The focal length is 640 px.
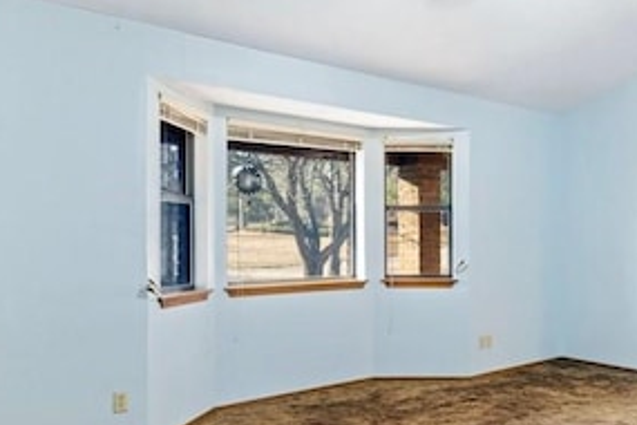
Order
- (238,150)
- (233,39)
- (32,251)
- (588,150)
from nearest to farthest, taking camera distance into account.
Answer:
(32,251), (233,39), (238,150), (588,150)

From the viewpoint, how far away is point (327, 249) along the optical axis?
511 cm

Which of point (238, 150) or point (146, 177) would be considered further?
point (238, 150)

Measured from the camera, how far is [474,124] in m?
5.24

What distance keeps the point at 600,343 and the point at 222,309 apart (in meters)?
3.36

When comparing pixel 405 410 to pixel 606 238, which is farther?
pixel 606 238

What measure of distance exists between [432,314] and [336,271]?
33.8 inches

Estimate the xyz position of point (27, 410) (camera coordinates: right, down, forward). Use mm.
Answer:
(-1386, 974, 3242)

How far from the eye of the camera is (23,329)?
10.7ft

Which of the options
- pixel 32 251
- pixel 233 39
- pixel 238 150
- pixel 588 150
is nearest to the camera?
pixel 32 251

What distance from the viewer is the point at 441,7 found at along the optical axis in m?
3.79

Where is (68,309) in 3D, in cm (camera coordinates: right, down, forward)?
(-123, 50, 337)

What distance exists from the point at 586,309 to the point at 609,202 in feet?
3.28

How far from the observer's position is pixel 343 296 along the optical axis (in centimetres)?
499

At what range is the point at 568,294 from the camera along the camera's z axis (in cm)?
570

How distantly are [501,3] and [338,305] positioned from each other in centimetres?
248

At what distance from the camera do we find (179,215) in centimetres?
435

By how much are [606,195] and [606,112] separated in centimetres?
74

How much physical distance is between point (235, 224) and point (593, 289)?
3234 mm

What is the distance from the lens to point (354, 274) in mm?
5179

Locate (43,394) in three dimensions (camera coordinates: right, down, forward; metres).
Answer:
(-1.33, 0.91, 3.28)

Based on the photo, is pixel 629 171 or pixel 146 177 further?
pixel 629 171

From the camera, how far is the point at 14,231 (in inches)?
128
